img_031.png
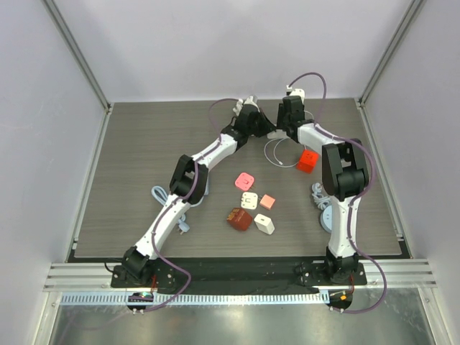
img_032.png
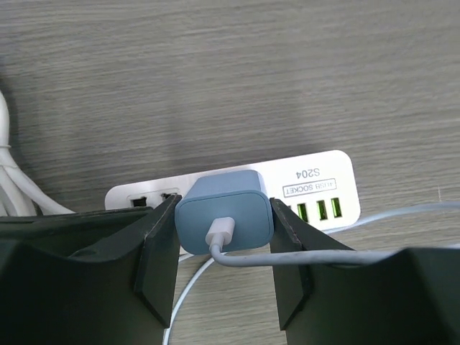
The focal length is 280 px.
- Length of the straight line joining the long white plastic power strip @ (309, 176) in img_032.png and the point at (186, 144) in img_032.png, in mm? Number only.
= 91
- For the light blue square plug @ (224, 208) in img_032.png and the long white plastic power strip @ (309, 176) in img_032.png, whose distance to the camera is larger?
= long white plastic power strip
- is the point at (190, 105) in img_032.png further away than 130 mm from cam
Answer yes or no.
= Yes
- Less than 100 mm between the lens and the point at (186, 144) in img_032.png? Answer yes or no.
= No
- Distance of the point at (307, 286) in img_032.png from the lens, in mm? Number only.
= 74
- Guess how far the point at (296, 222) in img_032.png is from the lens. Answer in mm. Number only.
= 106
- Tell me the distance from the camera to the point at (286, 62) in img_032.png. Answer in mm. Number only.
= 212
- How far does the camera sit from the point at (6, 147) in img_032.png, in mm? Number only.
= 192
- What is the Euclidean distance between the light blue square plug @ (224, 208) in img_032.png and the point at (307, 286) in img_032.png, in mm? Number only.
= 52
